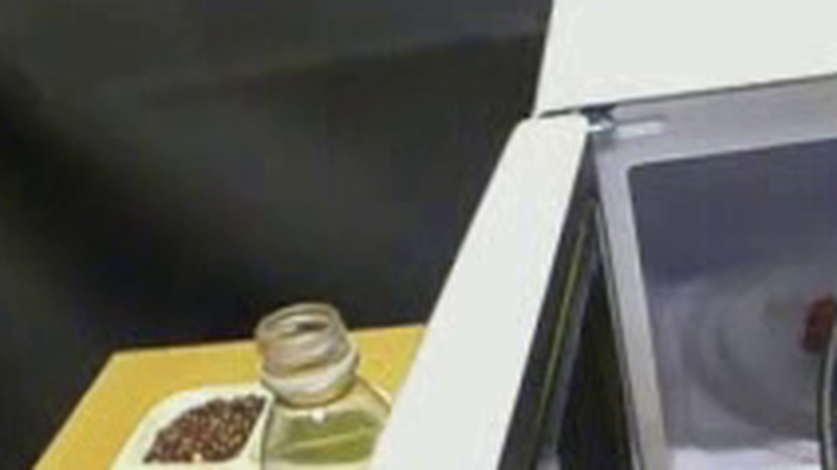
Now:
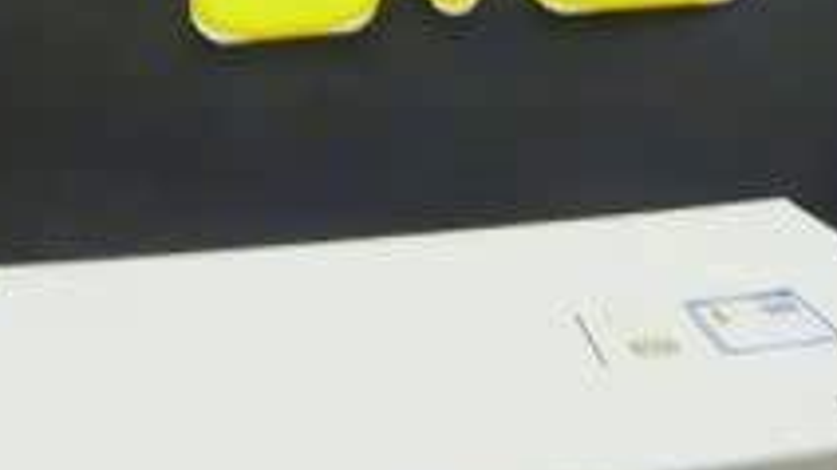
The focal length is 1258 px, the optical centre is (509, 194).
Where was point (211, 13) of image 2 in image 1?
out of view
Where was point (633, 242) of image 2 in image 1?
out of view
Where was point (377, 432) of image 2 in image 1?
out of view
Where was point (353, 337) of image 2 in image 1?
out of view
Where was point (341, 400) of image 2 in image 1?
out of view
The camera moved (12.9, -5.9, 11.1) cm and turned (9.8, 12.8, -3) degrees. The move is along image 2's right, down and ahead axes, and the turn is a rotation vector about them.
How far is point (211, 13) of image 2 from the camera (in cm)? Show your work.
Same point in image 1: out of view, so can't triangulate
Depth ~ 70.1 cm
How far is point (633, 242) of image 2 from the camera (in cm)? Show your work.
Same point in image 1: out of view, so can't triangulate
Depth ~ 51.9 cm
